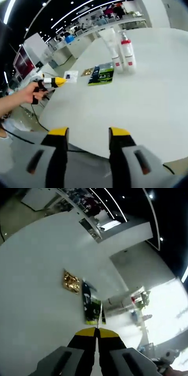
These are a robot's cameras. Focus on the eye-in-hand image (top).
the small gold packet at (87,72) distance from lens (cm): 45.4
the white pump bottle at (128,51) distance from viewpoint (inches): 9.1
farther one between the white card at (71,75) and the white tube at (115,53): white card
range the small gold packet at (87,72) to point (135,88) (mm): 288
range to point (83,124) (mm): 260
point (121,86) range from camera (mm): 287
